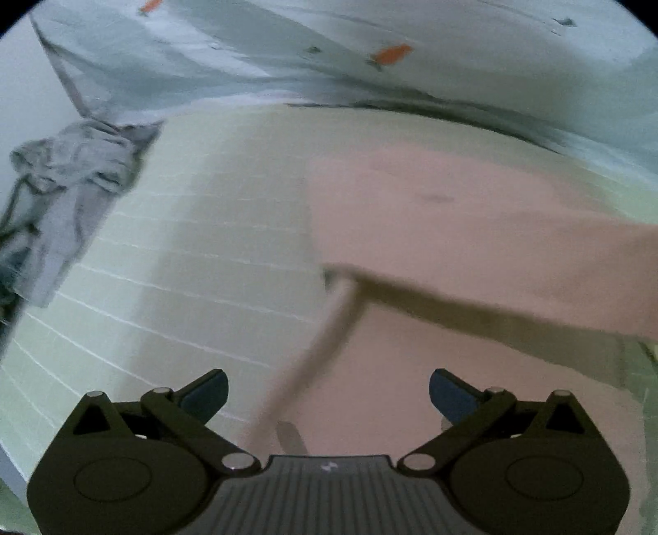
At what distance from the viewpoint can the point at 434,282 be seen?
0.263 meters

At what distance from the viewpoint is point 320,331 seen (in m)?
0.253

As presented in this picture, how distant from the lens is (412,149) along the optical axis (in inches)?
14.97

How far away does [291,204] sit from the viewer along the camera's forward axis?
0.334 metres

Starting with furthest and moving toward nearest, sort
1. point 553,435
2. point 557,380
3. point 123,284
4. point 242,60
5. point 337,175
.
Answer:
point 242,60 → point 337,175 → point 123,284 → point 557,380 → point 553,435

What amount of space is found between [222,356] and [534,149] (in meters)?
0.548

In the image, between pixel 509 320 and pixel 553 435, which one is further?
pixel 509 320

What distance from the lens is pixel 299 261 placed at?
0.291m

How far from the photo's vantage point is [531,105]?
1.126 ft

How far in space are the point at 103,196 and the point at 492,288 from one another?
55.6cm

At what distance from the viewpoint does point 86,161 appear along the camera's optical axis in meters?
0.349

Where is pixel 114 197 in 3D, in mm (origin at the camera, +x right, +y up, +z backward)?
(-350, 162, -387)

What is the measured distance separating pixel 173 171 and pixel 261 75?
0.827ft

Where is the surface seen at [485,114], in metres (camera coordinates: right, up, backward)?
(0.266, 0.312, -0.401)

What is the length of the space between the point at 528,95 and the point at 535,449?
523mm

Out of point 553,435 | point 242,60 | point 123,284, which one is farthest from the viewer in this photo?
point 242,60

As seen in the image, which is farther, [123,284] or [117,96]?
[117,96]

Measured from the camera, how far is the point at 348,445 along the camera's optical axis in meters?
0.204

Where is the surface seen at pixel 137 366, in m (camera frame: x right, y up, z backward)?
(-0.182, -0.066, -0.243)

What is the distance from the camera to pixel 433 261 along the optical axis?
0.276 metres

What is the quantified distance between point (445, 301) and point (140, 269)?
0.325 meters

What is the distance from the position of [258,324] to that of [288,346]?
0.035 meters

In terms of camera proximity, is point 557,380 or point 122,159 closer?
point 557,380
